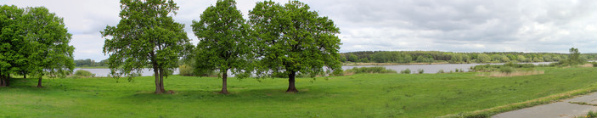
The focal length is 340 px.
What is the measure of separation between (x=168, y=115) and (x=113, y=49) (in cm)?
1037

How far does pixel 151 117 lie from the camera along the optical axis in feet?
52.0

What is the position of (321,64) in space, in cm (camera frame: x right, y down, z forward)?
(169, 37, 2434)

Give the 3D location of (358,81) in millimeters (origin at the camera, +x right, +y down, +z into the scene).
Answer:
(7460, 2714, 41367)

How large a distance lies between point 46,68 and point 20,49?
89.2 inches

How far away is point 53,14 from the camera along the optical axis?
3246 centimetres

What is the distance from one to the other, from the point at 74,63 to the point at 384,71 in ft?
175

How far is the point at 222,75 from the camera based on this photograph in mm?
27517

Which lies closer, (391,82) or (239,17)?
(239,17)

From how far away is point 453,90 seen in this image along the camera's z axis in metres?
26.1

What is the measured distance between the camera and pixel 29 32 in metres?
29.0

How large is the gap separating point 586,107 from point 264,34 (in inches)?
730

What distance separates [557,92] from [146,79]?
44.8 metres

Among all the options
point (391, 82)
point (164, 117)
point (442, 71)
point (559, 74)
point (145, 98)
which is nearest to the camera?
point (164, 117)

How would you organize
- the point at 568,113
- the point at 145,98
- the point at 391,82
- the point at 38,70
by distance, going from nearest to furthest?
1. the point at 568,113
2. the point at 145,98
3. the point at 38,70
4. the point at 391,82

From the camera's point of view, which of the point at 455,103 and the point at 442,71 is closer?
the point at 455,103

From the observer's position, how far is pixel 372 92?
26416 millimetres

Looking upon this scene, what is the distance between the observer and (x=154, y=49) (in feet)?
79.7

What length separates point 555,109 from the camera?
10171 millimetres

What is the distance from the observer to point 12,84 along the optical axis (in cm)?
3220

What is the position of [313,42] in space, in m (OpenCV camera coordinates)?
(1.15, -1.23, 24.68)

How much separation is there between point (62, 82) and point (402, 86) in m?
34.8

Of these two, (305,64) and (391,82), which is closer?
(305,64)
